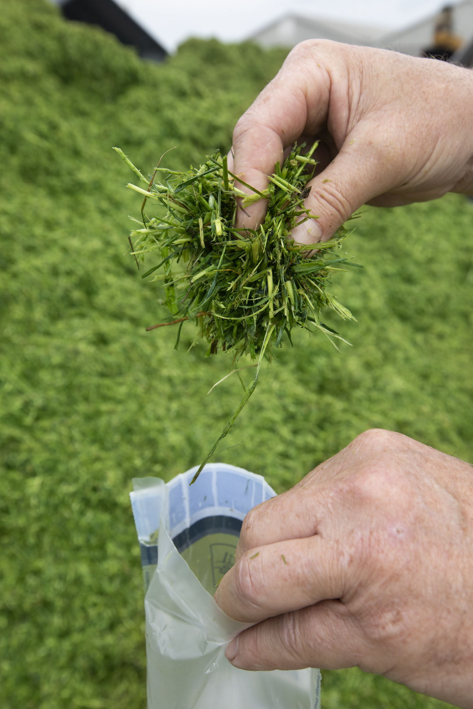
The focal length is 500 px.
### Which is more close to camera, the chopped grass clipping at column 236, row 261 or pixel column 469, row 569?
Pixel column 469, row 569, it seems.

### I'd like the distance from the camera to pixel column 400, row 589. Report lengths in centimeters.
About 16.0cm from the camera.

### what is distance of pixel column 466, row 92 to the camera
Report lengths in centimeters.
That's 26.4cm.

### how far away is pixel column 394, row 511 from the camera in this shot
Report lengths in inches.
The camera is 6.5in from pixel column 394, row 511.

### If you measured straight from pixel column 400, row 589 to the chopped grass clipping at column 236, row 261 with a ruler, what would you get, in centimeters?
I get 13.5cm.

